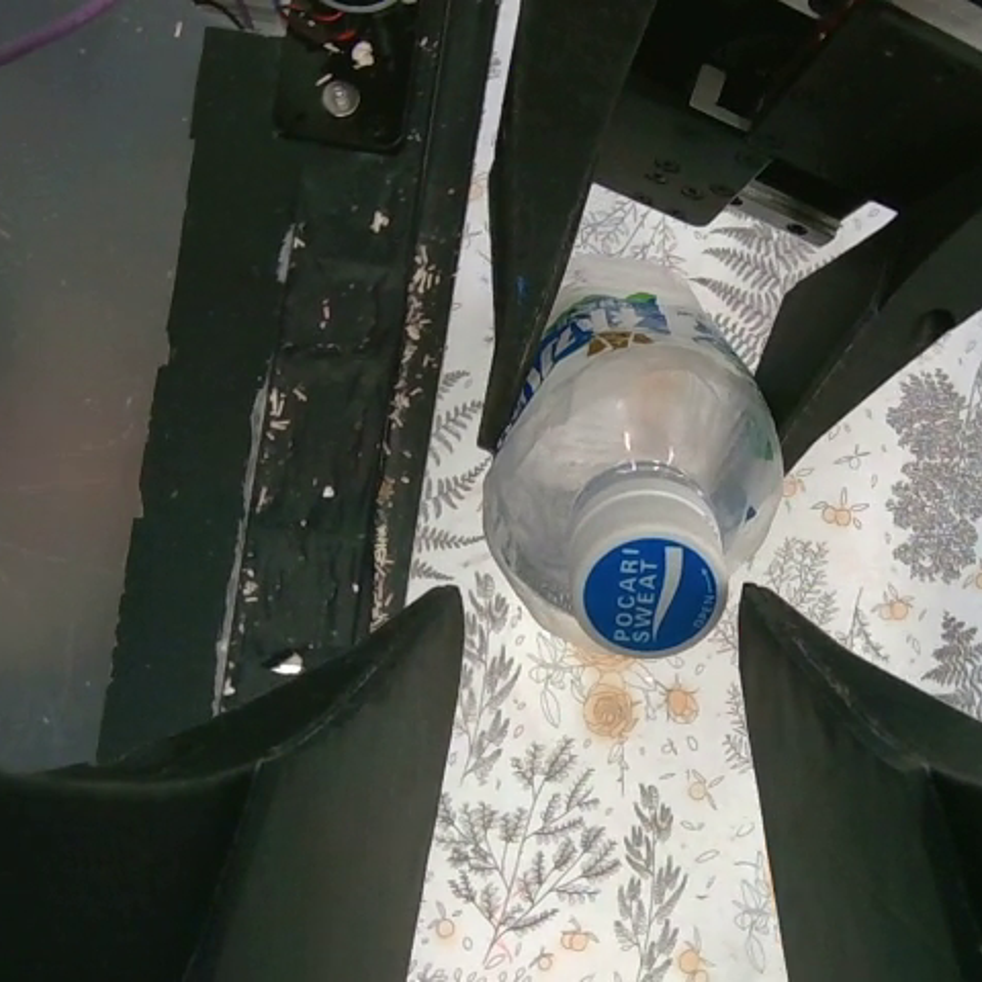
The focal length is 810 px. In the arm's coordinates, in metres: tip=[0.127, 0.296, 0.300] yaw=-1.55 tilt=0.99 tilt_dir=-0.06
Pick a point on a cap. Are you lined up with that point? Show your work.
Cap: pixel (649, 594)
Where the gripper would land, going straight down: (600, 603)
Offset right in the picture ≈ 0.008 m
Offset up in the picture ≈ 0.002 m
Picture right, in the arm's axes = (cos(yaw), sin(yaw)) = (cos(-1.55), sin(-1.55)) = (0.021, -1.000)
Picture up, in the arm's axes = (-sin(yaw), cos(yaw)) = (1.000, 0.021)
Move = offset right × picture right + offset up × picture up = 0.008 × (0.021, -1.000) + 0.002 × (1.000, 0.021) = (0.002, -0.008) m
New position = tip + move = (0.127, 0.296) + (0.002, -0.008) = (0.129, 0.288) m
Distance to move = √(0.002² + (-0.008)²) = 0.008 m
Lined up (within 0.02 m)? 0.008 < 0.02, so yes
